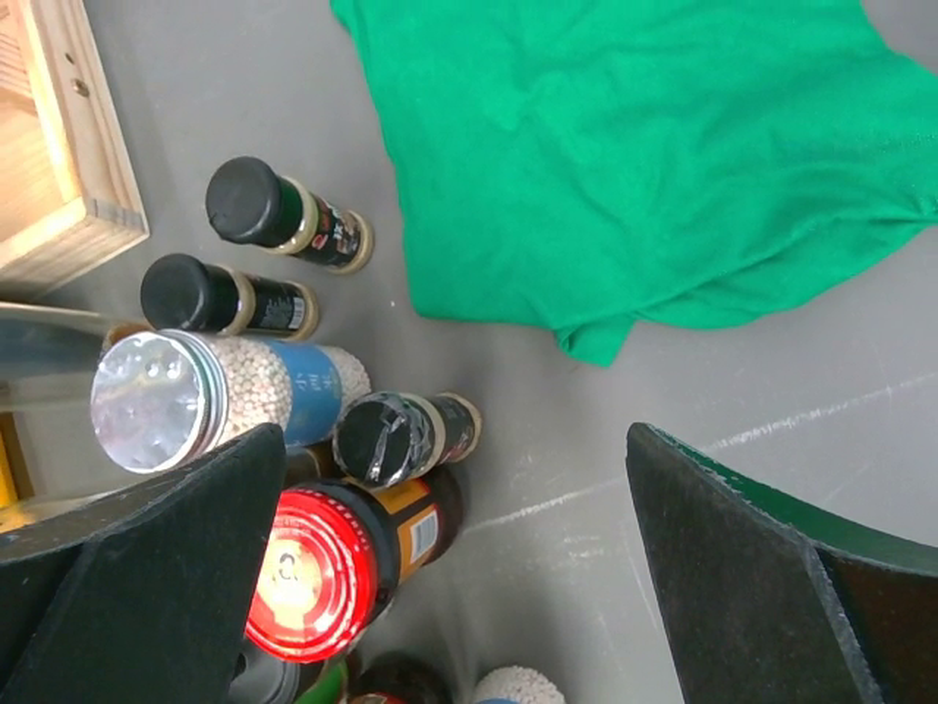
the black-capped bottle near (255, 206) horizontal side vs hand:
left
the larger red lid lateral offset from jaws:
2.1 in to the left
gripper advance to level with the black-capped bottle near (255, 206):
5.6 in
